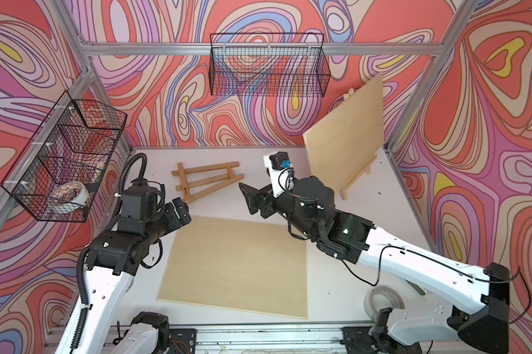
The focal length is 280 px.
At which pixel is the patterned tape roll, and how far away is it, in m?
(77, 191), 0.728 m
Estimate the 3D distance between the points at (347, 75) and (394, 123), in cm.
34.2
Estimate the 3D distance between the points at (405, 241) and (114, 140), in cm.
76.5
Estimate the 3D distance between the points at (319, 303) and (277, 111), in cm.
72.1
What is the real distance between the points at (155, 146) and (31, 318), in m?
0.76
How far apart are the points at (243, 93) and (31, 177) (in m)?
0.73
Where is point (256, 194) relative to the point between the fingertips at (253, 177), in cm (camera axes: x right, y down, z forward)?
0.5, 3.5, -9.2
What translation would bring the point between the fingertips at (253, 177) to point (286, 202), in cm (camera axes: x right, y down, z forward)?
6.5, 5.0, -10.4
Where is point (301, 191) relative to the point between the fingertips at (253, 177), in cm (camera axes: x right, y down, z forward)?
8.0, 2.1, -18.3
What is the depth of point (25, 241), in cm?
70.2
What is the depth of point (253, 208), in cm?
59.2
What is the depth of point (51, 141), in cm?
74.1
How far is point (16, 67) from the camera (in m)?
0.67
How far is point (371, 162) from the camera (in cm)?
106.7
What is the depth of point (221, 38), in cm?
91.1
